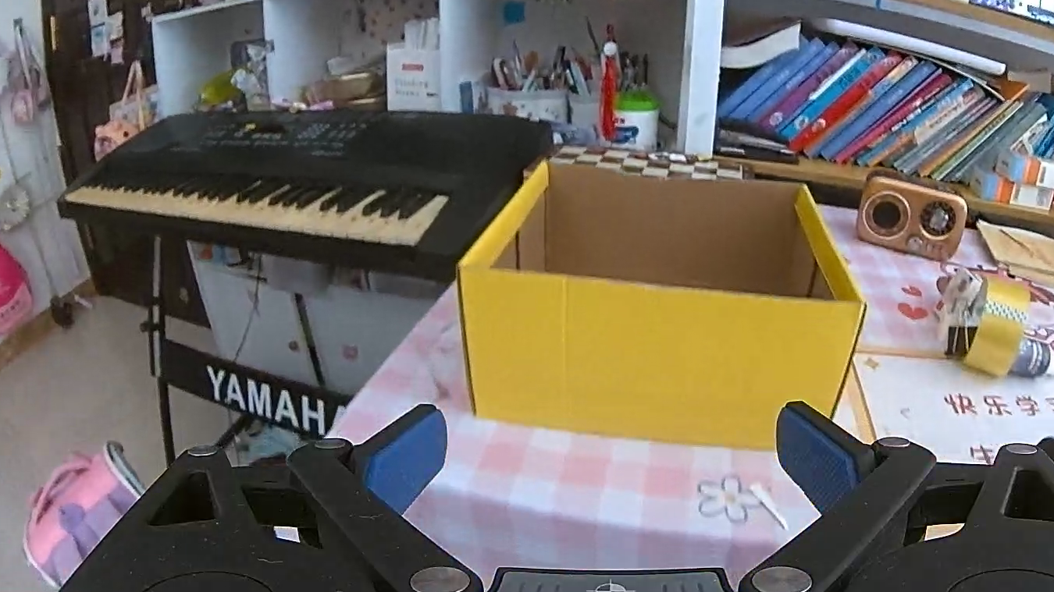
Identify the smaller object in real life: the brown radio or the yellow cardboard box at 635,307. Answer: The brown radio.
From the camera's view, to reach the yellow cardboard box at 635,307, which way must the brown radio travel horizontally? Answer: Left.
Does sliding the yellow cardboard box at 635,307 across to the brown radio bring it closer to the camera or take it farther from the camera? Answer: Farther.
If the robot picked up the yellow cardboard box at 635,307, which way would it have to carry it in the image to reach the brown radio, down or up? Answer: Up.
